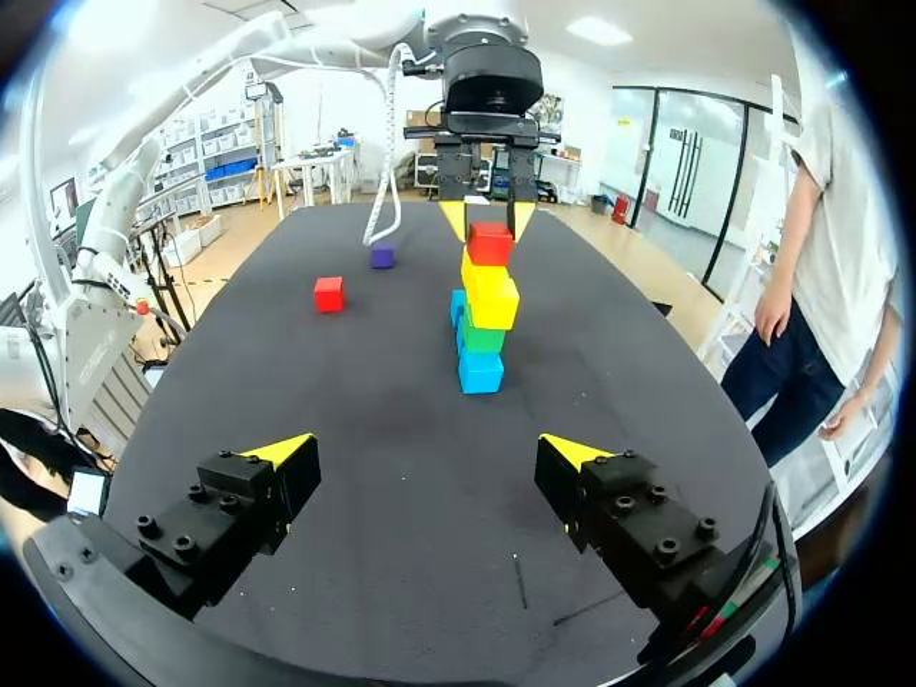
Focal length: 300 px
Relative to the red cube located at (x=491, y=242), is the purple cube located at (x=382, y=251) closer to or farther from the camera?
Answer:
farther
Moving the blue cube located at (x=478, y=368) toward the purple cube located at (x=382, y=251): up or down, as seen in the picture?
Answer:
up
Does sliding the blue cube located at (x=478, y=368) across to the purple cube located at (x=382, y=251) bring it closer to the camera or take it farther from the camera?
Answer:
farther
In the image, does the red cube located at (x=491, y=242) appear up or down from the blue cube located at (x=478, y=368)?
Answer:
up
